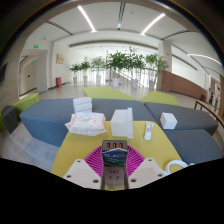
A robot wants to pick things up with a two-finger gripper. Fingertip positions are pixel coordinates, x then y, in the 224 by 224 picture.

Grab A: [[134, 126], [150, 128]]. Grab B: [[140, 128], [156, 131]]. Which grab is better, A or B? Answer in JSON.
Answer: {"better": "B", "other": "finger_hits_object"}

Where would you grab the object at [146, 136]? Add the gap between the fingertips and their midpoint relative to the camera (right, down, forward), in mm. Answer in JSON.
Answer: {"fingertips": [[142, 129], [153, 132]], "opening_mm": 49, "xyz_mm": [150, 78, 336]}

